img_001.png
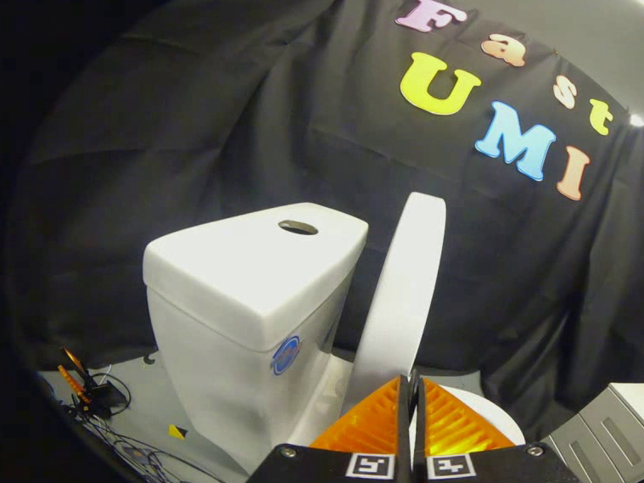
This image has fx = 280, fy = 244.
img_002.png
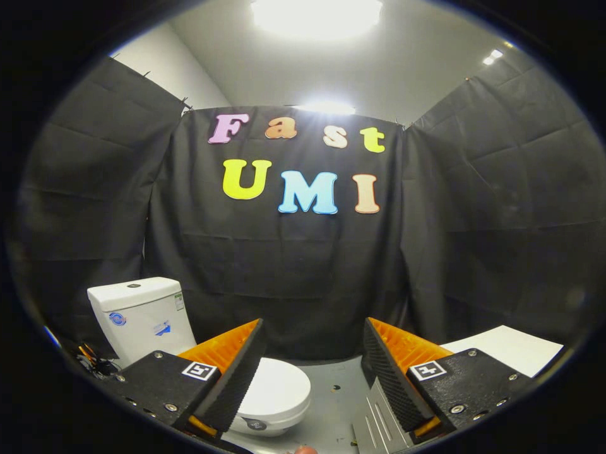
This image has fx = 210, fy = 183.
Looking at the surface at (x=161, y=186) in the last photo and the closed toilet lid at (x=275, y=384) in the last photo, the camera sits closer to the closed toilet lid at (x=275, y=384) in the last photo.
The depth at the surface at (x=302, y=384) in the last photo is 15.2 inches.
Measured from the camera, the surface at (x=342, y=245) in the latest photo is 48.7 inches away.
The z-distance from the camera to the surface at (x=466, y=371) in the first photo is 40.7 inches.
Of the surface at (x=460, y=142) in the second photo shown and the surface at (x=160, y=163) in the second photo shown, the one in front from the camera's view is the surface at (x=460, y=142) in the second photo shown.
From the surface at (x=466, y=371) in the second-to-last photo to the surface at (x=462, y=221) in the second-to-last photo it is 32.0 inches.
